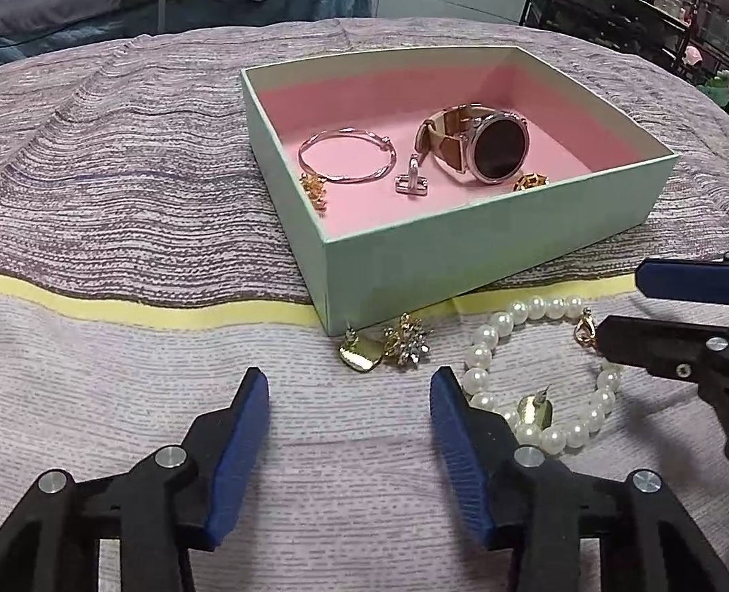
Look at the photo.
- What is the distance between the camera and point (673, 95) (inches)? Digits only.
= 14.9
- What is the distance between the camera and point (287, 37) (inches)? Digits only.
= 14.1
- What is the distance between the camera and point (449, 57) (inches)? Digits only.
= 9.3
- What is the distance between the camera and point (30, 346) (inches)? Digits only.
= 4.7
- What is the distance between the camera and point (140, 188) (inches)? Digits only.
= 7.4
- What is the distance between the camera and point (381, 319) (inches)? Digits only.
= 6.1
